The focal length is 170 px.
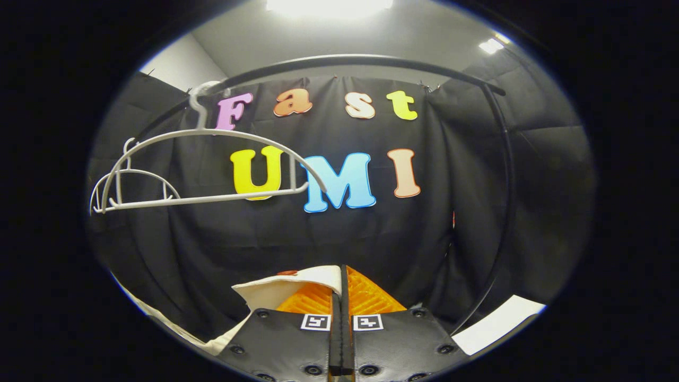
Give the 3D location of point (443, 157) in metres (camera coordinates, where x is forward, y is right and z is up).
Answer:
(0.878, 0.623, 0.259)

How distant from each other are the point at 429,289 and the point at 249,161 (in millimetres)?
1556

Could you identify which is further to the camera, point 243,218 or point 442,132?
point 442,132

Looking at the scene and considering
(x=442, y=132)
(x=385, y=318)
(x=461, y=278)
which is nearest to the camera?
(x=385, y=318)

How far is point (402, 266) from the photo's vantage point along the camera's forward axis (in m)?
0.897

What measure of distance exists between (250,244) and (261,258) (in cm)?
9.9

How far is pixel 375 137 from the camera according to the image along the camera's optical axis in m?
0.872

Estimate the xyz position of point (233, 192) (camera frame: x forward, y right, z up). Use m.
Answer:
(0.764, -0.565, 0.018)

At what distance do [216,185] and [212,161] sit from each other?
6.63 inches

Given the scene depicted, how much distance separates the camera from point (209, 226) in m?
0.704

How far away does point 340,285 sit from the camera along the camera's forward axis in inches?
4.00

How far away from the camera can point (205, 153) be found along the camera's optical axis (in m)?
0.742

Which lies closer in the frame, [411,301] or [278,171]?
[278,171]

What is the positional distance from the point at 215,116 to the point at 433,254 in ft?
5.667

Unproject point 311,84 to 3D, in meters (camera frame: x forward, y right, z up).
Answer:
(0.863, -0.194, 0.815)

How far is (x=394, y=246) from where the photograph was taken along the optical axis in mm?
872

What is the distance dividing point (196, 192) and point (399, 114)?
4.401ft

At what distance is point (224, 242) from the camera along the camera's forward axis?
719 mm

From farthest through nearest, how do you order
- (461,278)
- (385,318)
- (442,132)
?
1. (442,132)
2. (461,278)
3. (385,318)

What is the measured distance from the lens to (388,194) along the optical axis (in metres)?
0.863

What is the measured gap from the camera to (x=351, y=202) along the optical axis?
2.721 ft

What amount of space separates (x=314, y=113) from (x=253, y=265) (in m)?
1.006

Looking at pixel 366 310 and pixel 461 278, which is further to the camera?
pixel 461 278
